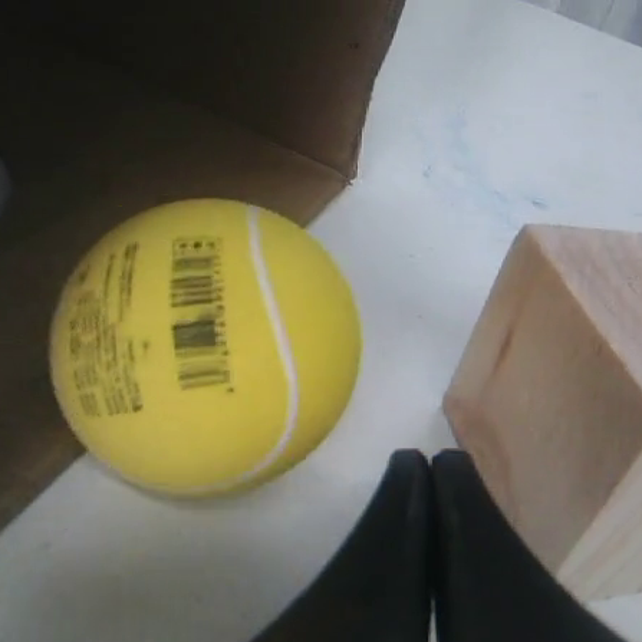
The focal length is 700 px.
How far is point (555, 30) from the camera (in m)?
0.638
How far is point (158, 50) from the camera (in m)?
0.281
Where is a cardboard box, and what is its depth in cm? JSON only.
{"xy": [128, 107], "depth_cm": 27.8}
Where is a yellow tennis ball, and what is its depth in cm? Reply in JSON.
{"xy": [206, 329], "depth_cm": 12.2}
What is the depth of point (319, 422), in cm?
13.4
